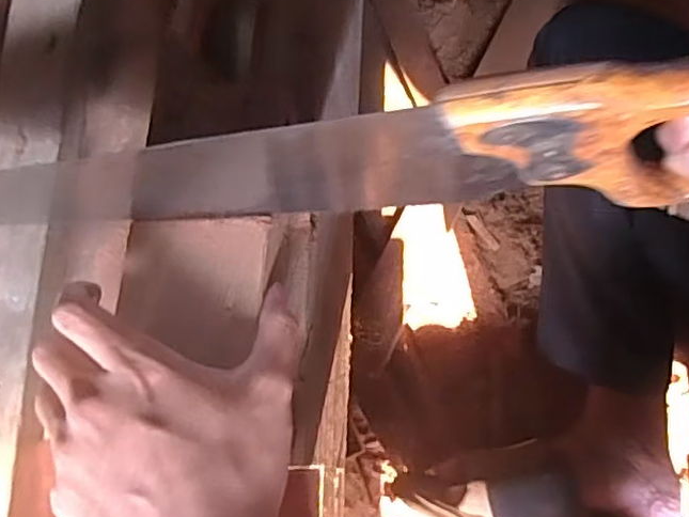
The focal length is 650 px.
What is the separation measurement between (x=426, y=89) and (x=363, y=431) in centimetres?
43.7

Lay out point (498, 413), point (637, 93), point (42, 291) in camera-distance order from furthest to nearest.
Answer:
1. point (498, 413)
2. point (42, 291)
3. point (637, 93)

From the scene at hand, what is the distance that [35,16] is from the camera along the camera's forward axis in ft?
1.631

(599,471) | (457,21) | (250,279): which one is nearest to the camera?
(250,279)

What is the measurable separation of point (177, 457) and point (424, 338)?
462mm

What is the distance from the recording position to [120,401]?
309 mm

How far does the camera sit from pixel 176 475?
0.965 ft

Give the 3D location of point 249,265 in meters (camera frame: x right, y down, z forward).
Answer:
(-0.049, 0.004, 0.364)

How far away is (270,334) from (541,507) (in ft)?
1.253

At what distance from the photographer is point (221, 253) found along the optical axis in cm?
36.9

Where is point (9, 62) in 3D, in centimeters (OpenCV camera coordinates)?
(-23.2, -13.8, 48.8)

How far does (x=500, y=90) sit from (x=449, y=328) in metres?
0.505

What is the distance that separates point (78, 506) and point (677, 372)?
65.3 centimetres

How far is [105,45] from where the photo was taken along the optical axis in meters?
0.487

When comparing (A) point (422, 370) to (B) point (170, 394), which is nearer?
(B) point (170, 394)

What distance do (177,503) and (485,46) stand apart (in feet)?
2.428

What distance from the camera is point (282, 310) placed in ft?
1.159

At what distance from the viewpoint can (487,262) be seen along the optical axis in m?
0.759

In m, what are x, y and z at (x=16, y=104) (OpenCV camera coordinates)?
(-0.219, -0.105, 0.473)

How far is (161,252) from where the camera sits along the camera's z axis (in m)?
0.375

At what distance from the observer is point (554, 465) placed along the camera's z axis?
61.2cm

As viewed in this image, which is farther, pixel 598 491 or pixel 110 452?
pixel 598 491

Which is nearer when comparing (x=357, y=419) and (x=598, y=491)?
(x=598, y=491)
